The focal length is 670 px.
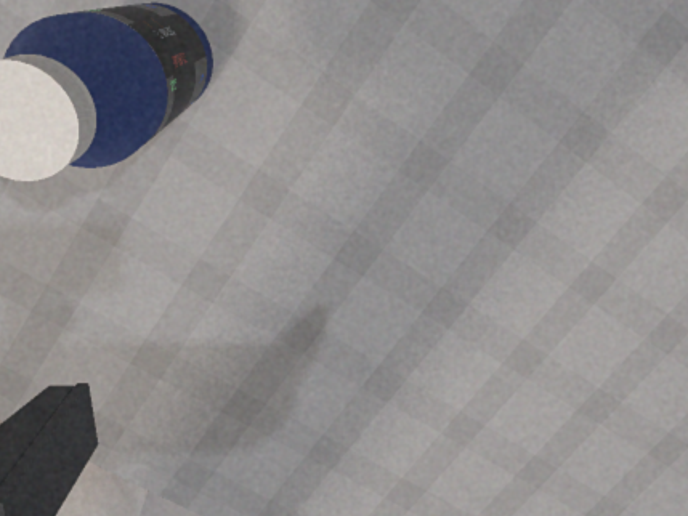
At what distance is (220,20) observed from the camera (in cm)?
29.3

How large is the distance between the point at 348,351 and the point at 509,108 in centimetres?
14.9

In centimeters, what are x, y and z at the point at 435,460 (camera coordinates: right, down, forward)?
(5.3, 11.6, 38.6)

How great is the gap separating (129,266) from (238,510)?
0.161m

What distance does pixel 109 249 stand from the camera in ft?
1.098

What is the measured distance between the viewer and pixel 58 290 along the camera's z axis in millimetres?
343

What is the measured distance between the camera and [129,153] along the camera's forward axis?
8.40 inches

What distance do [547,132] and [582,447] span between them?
0.188 metres

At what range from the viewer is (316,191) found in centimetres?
32.4

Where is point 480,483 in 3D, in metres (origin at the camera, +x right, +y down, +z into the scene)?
(0.080, 0.132, 0.393)

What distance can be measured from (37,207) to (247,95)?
0.115 metres

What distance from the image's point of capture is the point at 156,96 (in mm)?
209

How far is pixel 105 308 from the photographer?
1.140 ft

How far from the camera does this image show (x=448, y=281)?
1.123 ft

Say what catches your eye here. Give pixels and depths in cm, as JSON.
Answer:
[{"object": "bottle", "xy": [82, 90], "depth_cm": 17.6}]
